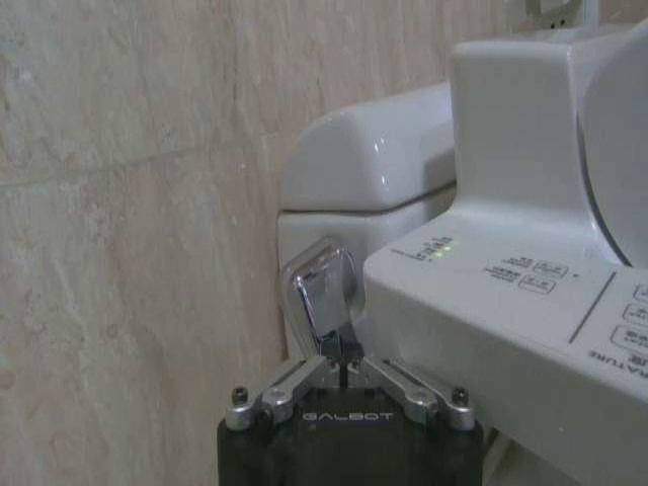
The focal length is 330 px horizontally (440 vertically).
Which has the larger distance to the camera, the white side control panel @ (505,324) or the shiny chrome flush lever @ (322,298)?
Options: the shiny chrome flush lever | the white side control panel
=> the shiny chrome flush lever
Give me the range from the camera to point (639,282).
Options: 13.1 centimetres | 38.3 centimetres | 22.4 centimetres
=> 13.1 centimetres
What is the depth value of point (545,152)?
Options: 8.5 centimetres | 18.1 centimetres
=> 18.1 centimetres
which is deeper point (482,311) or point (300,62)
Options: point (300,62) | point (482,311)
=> point (300,62)
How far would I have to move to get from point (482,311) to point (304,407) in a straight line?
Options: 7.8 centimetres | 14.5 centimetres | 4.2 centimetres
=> 7.8 centimetres
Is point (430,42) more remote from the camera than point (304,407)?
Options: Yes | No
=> Yes
